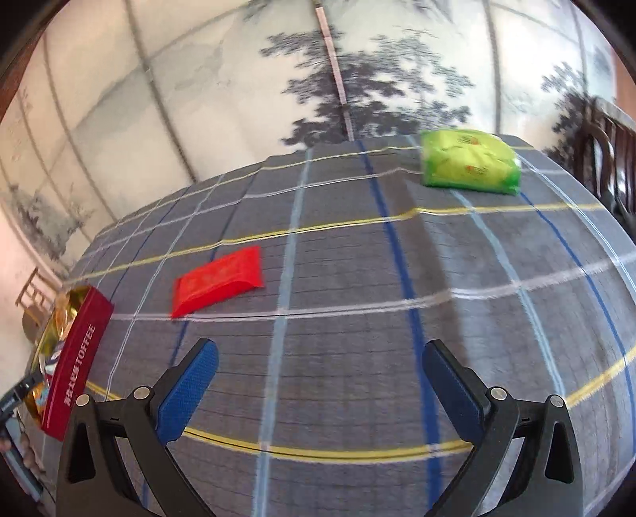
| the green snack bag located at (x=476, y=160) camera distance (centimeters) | 23.2 |
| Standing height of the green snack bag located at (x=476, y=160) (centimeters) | 6.1 |
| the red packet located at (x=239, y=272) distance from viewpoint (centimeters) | 22.8 |
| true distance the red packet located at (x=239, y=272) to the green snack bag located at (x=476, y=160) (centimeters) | 30.2 |
